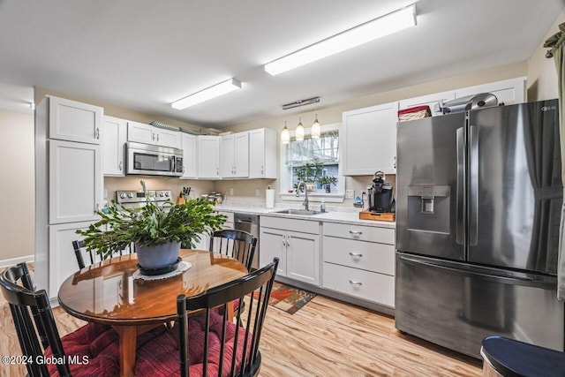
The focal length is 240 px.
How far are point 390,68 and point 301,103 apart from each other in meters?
1.25

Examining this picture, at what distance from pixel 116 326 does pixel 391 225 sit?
2110mm

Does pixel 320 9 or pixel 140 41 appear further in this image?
pixel 140 41

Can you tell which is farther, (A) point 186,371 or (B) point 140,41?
(B) point 140,41

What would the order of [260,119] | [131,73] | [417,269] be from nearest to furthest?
[417,269], [131,73], [260,119]

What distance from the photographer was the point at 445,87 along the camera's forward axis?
8.64 feet

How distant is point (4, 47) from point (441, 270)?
3956 millimetres

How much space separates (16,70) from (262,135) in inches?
107

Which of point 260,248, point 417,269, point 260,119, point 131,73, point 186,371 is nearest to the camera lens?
point 186,371

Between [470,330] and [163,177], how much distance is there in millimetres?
4070

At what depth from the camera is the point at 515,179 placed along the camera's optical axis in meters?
1.61

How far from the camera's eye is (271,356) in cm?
181

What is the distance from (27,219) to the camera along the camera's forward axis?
3941 mm

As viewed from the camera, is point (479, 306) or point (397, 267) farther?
point (397, 267)

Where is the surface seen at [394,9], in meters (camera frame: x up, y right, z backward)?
(1.20, 0.75, -1.63)

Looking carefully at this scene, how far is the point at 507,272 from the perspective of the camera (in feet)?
5.35

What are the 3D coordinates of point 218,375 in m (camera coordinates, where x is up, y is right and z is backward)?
(-0.68, -0.23, -0.88)

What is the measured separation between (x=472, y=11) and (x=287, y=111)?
7.96 feet

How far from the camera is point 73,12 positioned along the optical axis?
1.67m

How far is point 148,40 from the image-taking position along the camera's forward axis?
1977 mm

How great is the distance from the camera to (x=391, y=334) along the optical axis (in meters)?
2.08

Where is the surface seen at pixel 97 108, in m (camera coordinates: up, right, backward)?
(0.93, -2.14, -2.84)

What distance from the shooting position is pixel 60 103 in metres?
2.58
